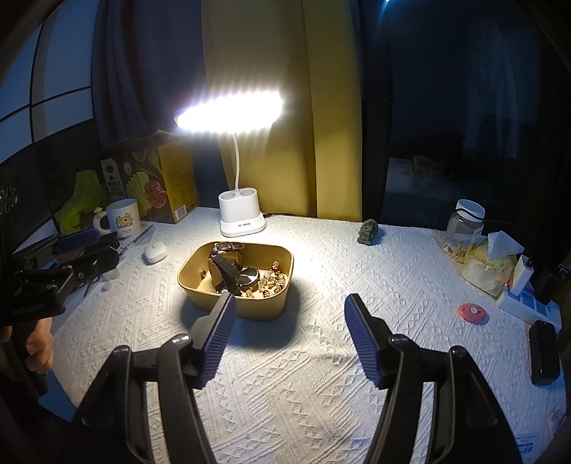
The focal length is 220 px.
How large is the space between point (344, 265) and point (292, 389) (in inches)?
9.16

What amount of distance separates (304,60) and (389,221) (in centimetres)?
45.2

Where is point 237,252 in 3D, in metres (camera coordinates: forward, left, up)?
(0.331, 0.080, -0.022)

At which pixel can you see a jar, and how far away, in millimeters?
(464,228), 319 millimeters

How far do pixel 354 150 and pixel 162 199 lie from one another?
1.539ft

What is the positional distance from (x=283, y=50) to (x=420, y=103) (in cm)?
33.1

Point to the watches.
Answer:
[232, 275]

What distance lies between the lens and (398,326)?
258mm

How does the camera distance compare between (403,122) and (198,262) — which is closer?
(198,262)

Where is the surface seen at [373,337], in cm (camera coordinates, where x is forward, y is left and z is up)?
(7.7, -3.4, -4.0)

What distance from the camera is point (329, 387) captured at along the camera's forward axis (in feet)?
0.660

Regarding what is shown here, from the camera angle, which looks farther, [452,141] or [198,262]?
[452,141]

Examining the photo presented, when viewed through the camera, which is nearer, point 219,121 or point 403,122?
point 219,121

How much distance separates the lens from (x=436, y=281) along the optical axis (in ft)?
1.035

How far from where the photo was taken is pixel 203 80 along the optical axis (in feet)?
1.384

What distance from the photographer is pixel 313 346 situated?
0.249 metres

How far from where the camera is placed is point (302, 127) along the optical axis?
42.6 centimetres

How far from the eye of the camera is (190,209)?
1.903 feet

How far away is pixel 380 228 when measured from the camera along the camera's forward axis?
468 mm
